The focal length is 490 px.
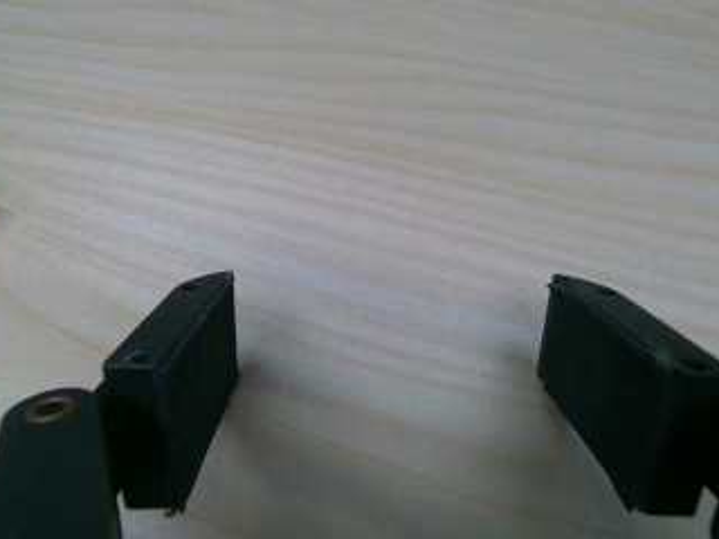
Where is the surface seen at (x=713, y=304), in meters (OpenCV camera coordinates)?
(0.082, 0.008, 0.116)

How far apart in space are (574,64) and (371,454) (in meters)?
0.138

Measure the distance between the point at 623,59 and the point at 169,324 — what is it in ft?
0.541

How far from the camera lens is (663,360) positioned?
63 millimetres

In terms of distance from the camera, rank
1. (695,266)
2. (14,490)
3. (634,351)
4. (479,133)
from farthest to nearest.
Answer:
(479,133) → (695,266) → (634,351) → (14,490)

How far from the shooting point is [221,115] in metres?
0.144

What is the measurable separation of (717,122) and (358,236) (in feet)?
0.375

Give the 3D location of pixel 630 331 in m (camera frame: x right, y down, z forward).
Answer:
(0.038, 0.009, 0.070)

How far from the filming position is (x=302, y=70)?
155 mm

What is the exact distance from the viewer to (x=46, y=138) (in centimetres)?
13.8

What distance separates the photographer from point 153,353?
6.2cm

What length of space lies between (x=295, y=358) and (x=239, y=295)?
0.068ft

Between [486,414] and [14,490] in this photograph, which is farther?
[486,414]

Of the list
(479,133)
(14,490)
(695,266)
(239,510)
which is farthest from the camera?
(479,133)

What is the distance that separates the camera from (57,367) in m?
0.103

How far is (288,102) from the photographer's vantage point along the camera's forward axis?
14.8 centimetres

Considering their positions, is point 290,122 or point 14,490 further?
point 290,122

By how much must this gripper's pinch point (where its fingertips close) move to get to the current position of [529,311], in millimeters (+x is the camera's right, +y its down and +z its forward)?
(35, 3, 1)

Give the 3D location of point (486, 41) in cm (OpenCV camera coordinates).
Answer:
(4.2, -7.7, 16.5)

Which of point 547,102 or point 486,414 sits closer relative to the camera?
point 486,414

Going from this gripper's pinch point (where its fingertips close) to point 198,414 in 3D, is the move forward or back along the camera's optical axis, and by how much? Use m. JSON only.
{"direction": "back", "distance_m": 0.042}

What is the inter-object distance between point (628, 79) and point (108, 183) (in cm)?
15.9

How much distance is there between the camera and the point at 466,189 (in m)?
0.132

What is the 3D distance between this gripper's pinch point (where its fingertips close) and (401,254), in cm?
1.4

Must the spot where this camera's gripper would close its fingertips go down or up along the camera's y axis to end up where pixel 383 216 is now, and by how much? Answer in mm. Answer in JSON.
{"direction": "up", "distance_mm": 20}

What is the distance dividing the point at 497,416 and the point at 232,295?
59 mm

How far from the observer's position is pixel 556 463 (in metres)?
0.097
